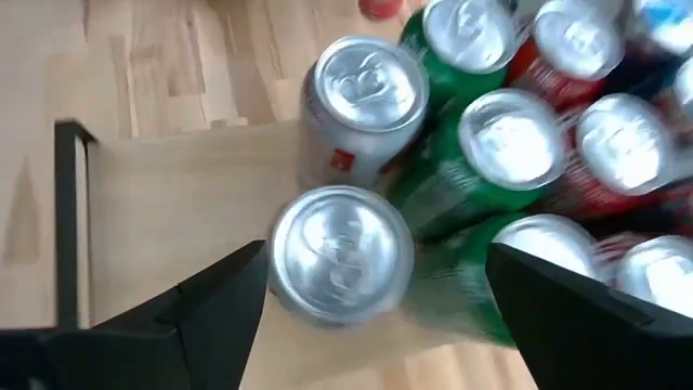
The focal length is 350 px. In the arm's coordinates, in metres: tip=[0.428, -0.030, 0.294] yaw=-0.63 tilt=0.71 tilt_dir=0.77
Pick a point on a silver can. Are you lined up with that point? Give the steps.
Silver can: at (341, 255)
Spot straight below the gripper: (366, 269)
Gap right in the picture ≈ -0.010 m
Gap up in the picture ≈ 0.005 m
Picture right, in the arm's axes = (cos(yaw), sin(yaw)) = (cos(-0.63), sin(-0.63)) = (0.808, -0.589)
Picture up, in the arm's axes = (-sin(yaw), cos(yaw)) = (0.589, 0.808)
Move = gap right × picture right + gap up × picture up = -0.010 × (0.808, -0.589) + 0.005 × (0.589, 0.808) = (-0.005, 0.010) m
Goal = tip + move = (0.428, -0.030) + (-0.005, 0.010) = (0.423, -0.020) m
Distance to move = √((-0.005)² + 0.010²) = 0.011 m
Lined up (within 0.02 m)? 0.011 < 0.02, so yes
